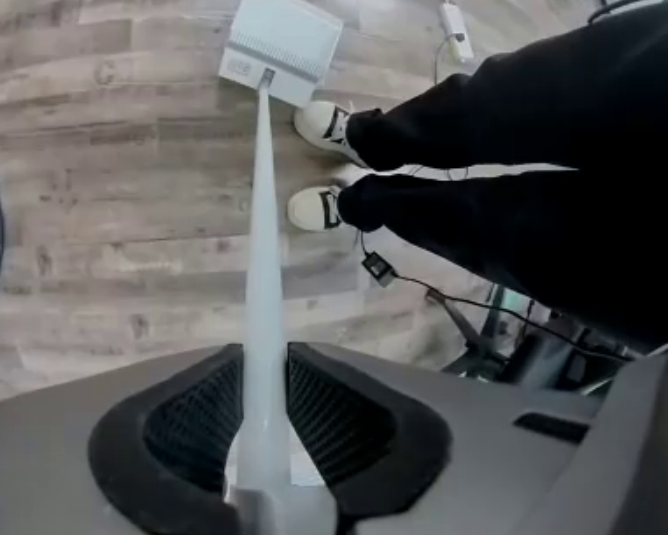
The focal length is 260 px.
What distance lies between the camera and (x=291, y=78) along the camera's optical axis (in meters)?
0.516

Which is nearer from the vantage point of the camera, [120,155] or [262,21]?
[262,21]

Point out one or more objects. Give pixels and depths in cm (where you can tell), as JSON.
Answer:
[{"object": "handle", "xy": [263, 278]}, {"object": "pan", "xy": [284, 44], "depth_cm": 44.9}]

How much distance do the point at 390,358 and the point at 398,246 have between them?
1.384 ft

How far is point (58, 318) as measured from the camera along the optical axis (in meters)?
0.489

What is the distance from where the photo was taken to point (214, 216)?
23.96 inches

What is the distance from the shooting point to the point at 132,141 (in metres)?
0.462

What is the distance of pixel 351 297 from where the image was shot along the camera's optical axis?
0.860 metres

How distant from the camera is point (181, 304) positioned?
634mm

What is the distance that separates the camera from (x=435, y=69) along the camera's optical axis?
0.788 m

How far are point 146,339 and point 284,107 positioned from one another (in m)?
0.746

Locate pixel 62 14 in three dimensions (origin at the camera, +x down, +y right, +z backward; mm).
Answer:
(-633, -660, -250)

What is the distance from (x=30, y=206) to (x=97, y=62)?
41.6 cm

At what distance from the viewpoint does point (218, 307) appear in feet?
2.238

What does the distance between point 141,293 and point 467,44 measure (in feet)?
4.601

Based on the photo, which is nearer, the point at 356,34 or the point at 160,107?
the point at 160,107

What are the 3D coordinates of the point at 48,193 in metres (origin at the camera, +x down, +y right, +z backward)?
(-0.152, -0.687, -0.395)

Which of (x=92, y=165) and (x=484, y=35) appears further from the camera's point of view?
(x=484, y=35)
